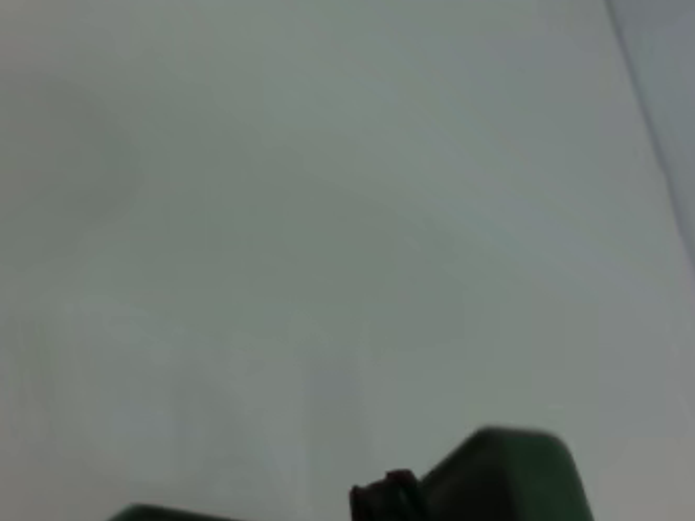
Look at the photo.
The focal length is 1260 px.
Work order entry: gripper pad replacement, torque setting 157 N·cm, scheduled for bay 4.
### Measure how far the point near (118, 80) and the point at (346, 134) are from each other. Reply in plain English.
Around 87 mm.

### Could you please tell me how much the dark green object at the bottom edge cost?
Sorry, the photo can't show its price.

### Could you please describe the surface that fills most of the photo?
A plain, pale grey surface

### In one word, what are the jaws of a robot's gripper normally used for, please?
Grasping

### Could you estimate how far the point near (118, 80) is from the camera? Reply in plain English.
It's about 322 mm away.

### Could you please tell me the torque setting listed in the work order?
The torque setting listed is 157 N·cm.

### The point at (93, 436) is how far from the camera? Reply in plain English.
Close to 265 mm.

